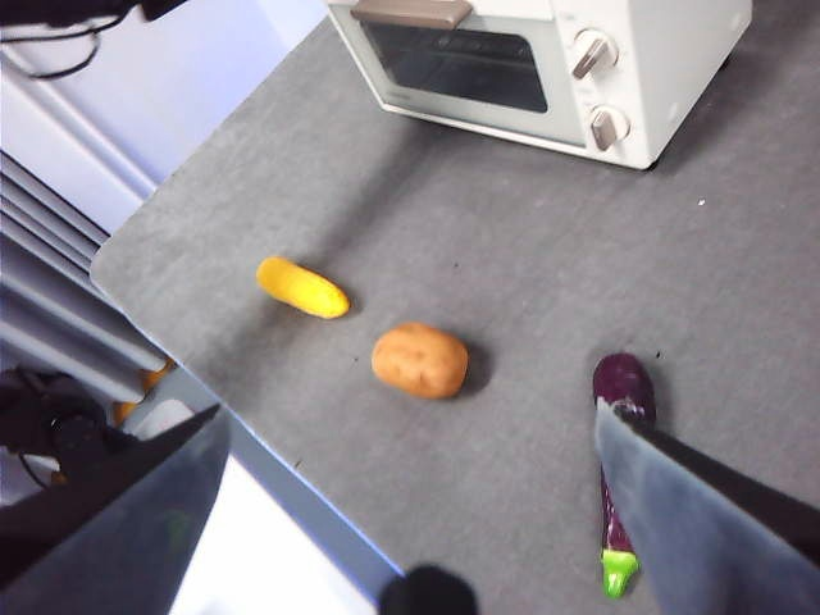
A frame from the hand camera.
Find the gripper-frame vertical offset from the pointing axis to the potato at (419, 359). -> 14.4 centimeters down
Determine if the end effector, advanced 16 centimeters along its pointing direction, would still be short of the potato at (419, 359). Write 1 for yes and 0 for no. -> 1
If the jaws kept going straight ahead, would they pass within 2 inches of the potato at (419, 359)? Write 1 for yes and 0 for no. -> 0
